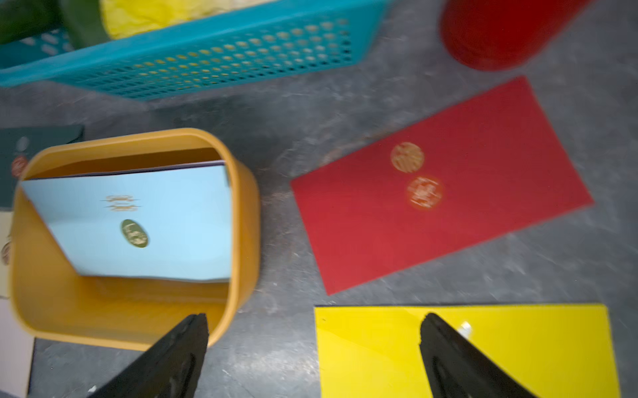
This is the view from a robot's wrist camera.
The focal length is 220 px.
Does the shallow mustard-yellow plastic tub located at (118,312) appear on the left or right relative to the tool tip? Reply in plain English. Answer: To center on the shallow mustard-yellow plastic tub located at (118,312), the arm must translate left.
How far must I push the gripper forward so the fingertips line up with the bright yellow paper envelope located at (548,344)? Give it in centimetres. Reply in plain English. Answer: Counting only the direction the gripper points, the bright yellow paper envelope located at (548,344) is ahead of the jaw tips by 4.5 centimetres.
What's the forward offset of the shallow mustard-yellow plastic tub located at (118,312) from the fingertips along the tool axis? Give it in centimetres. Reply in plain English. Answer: The along-axis distance from the fingertips to the shallow mustard-yellow plastic tub located at (118,312) works out to 8.5 centimetres.
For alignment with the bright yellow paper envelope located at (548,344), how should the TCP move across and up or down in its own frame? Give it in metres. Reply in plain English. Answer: Aligning the claw with the bright yellow paper envelope located at (548,344) in the gripper's frame takes 0.180 metres right and 0.083 metres down.
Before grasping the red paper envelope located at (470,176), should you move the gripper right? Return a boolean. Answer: true
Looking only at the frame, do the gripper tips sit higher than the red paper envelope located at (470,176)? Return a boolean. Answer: False.
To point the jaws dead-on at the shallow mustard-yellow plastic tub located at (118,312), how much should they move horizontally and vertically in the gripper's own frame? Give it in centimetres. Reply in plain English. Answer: To line the gripper up with the shallow mustard-yellow plastic tub located at (118,312) in its own frame, it should move 19.3 centimetres left and 10.4 centimetres down.
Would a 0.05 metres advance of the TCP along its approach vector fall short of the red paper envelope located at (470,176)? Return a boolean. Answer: true
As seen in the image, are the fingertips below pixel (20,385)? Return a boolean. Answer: False.
